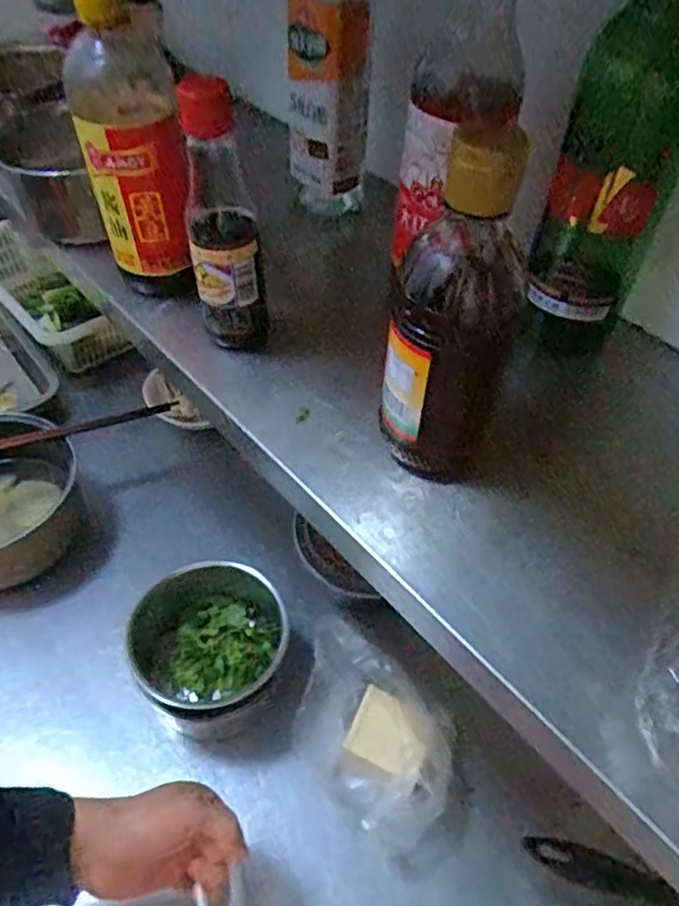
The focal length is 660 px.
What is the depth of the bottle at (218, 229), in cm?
42.7
